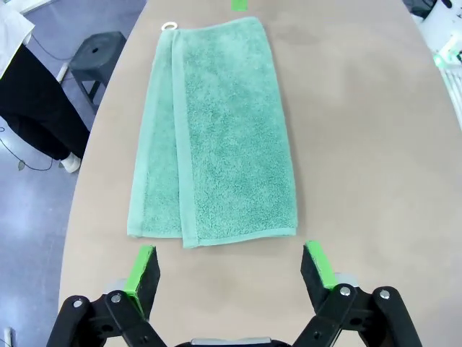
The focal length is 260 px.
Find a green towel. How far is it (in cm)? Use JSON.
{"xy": [214, 183], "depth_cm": 31.1}
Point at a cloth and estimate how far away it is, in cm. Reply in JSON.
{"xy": [37, 110], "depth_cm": 75.4}
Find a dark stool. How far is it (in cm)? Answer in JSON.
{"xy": [94, 61], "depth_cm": 103.2}
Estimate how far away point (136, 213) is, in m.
0.307
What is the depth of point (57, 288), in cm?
112.0
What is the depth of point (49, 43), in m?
1.810
